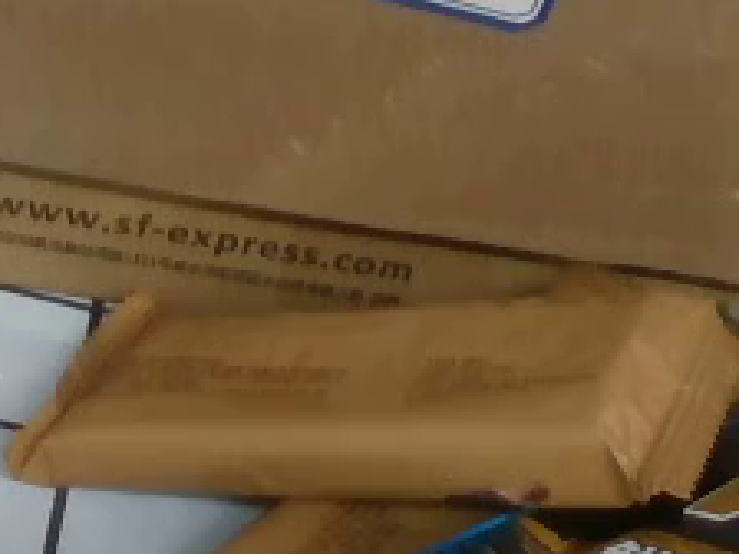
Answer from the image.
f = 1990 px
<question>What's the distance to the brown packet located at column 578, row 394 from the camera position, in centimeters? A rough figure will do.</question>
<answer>It's roughly 36cm from the lens.</answer>
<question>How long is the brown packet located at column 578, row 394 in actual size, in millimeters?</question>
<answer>My estimate is 137mm.</answer>
